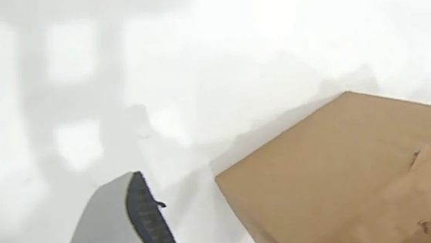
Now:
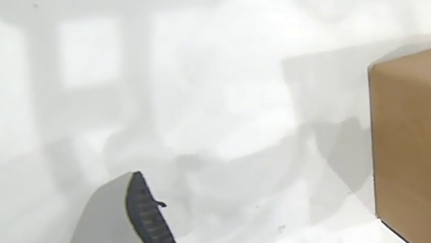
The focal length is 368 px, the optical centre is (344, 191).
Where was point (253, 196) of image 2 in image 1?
out of view
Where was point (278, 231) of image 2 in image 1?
out of view
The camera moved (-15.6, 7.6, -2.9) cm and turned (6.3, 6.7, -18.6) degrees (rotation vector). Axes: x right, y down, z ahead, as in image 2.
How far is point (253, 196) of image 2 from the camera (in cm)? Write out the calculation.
Same point in image 1: out of view, so can't triangulate
Depth by eye ≈ 15.2 cm
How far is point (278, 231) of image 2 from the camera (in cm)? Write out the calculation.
Same point in image 1: out of view, so can't triangulate
Depth by eye ≈ 16.6 cm
